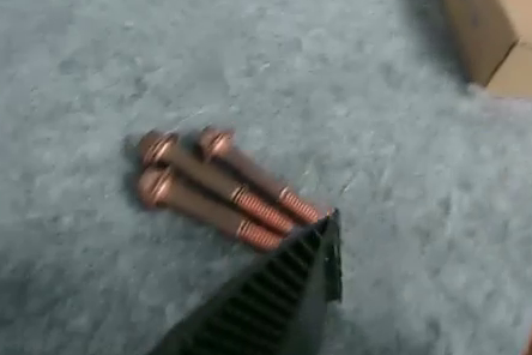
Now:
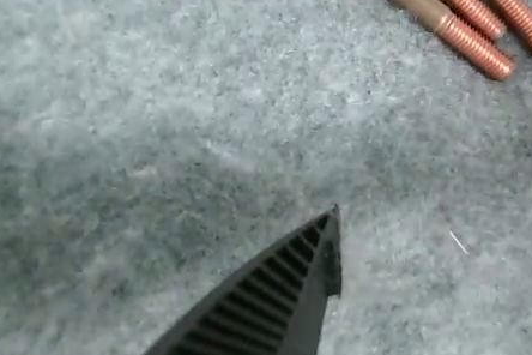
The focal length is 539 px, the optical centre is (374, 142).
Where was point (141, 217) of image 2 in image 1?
out of view
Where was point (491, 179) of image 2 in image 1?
hidden
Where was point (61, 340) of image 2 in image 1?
out of view
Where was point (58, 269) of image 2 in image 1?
out of view
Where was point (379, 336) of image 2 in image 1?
out of view
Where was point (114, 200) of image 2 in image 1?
out of view
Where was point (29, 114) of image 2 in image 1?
out of view
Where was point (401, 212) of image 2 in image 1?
hidden
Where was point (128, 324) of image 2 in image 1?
out of view
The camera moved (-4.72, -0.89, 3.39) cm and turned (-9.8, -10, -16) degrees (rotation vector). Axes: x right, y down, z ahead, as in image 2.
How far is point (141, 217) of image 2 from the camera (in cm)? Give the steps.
In image 1: out of view, so can't triangulate
Depth ~ 15.9 cm
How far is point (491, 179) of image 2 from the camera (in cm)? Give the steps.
In image 1: hidden, so can't triangulate
Depth ~ 18.1 cm
